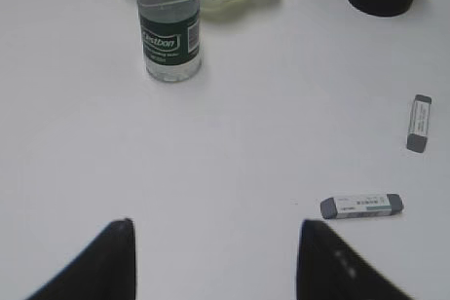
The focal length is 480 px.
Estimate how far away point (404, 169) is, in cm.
42.8
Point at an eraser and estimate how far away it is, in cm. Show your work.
Location: (383, 204)
Edge pixels: (320, 208), (402, 204)
Apparent size = √((402 − 320)² + (208 − 204)²) = 82 px
Actual size ≈ 6.6 cm
Distance from the camera = focal length × actual size ÷ apparent size = 480 × 6.6 ÷ 82 = 38.6 cm
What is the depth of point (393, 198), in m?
0.398
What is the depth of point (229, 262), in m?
0.371
